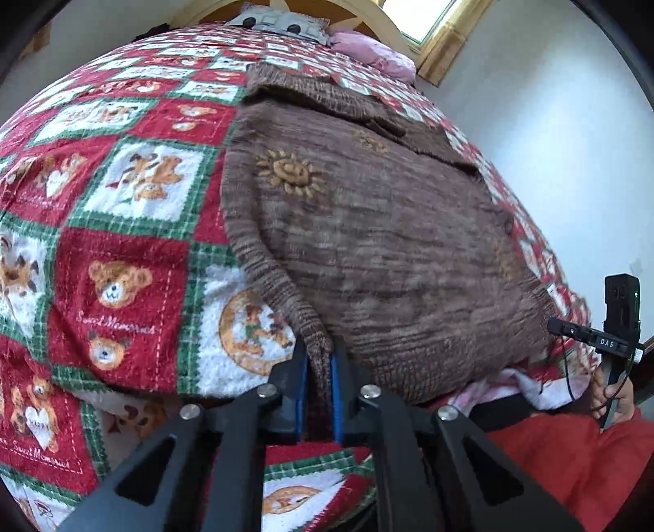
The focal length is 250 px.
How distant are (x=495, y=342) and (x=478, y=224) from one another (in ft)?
0.541

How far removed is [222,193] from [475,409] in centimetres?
26.0

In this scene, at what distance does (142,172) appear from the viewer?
0.422 feet

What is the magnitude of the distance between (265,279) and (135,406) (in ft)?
0.302

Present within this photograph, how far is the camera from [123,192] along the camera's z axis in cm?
11.6

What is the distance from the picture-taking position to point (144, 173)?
0.421 feet

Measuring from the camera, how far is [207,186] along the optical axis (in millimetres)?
142

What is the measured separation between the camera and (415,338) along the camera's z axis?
0.150m

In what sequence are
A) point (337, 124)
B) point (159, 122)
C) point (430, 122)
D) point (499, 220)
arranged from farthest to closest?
point (430, 122) → point (499, 220) → point (337, 124) → point (159, 122)

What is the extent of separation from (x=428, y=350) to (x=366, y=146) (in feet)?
0.750

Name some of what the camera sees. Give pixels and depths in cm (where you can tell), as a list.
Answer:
- grey cushion (278, 20)
- small brown knitted sweater (368, 228): 17.8 cm
- pink pillow (372, 53)

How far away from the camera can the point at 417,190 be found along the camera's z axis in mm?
246

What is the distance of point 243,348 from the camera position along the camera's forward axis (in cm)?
10.9

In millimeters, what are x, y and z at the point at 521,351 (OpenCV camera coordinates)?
(218, 79, 196)

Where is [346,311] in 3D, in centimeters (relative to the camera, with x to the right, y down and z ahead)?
(1.5, 1.9, 14.1)

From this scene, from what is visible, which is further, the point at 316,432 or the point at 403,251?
the point at 403,251

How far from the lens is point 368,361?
0.130m

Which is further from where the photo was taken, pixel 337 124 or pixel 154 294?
pixel 337 124
